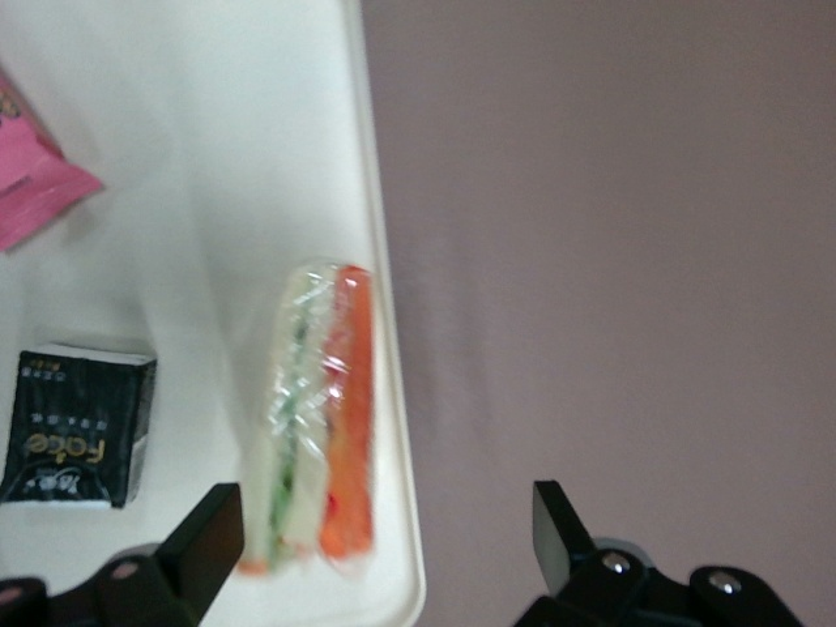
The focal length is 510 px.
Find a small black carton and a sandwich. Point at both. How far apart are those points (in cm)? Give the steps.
Small black carton: at (79, 425), depth ≈ 22.8 cm
Sandwich: at (320, 418), depth ≈ 24.7 cm
Gap in the image plane ≈ 10.7 cm
Depth gap = 24.7 - 22.8 = 1.9 cm
Straight-line distance = sqrt(gap in the image plane^2 + depth gap^2) = sqrt(10.7^2 + 1.9^2) = 10.9 cm
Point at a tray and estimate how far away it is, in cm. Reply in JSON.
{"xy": [196, 170], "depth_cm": 25.4}
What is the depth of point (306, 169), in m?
0.26
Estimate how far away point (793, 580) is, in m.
0.34
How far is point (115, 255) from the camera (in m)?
0.25
